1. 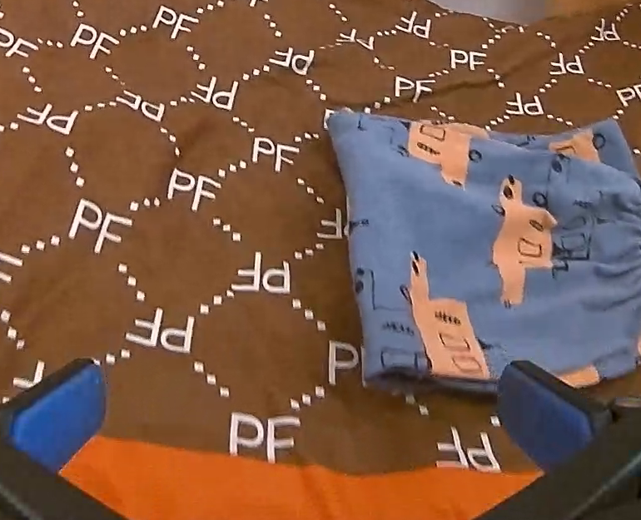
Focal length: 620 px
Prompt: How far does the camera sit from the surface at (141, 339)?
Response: 295 mm

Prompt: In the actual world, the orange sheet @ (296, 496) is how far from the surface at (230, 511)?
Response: 29 mm

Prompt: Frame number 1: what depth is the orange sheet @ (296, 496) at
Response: 252 mm

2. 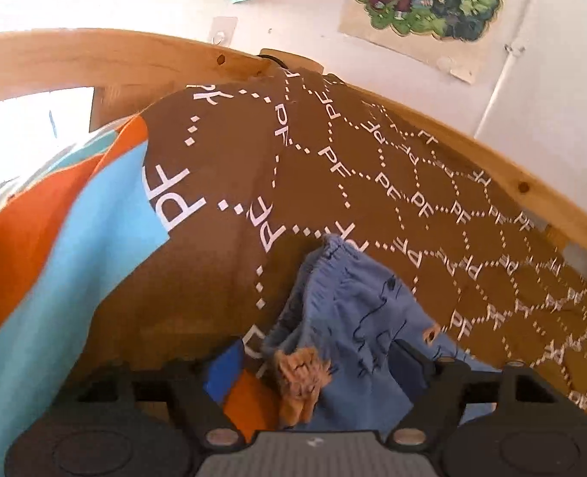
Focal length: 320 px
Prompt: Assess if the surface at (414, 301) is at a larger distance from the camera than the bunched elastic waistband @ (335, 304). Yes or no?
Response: yes

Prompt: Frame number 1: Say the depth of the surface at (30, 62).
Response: 347 mm

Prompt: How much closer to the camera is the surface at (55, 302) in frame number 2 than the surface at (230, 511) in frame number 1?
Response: 161 mm

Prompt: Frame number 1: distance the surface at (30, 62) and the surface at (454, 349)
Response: 304 mm

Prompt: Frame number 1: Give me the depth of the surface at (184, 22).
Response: 451 mm

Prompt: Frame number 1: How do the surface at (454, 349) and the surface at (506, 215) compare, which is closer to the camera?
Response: the surface at (454, 349)

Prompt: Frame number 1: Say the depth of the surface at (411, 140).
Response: 384 mm

